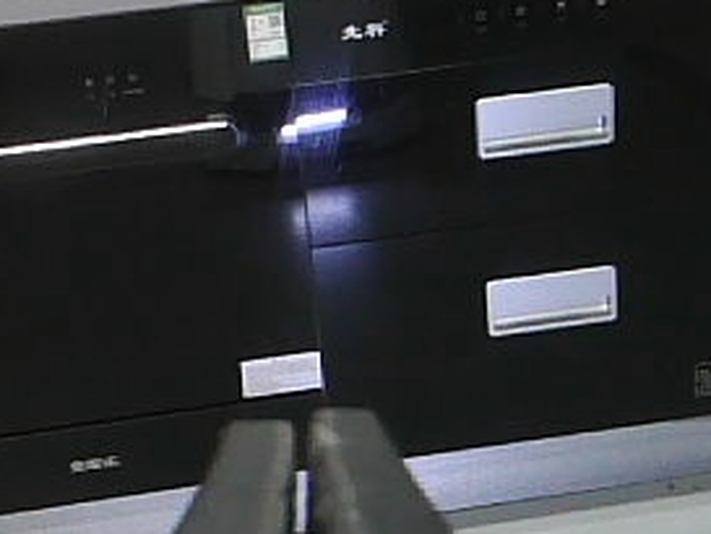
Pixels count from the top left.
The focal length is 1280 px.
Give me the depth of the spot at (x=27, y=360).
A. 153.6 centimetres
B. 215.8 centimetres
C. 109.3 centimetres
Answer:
A
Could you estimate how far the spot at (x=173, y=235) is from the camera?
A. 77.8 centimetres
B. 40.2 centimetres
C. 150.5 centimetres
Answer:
C
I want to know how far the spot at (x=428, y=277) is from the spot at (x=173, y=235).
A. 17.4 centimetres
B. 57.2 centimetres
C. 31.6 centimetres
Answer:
C
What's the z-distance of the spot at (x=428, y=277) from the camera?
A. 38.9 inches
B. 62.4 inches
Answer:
B
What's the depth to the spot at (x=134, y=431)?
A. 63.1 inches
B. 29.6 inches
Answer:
A
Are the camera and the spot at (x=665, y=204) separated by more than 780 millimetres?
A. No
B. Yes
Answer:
B
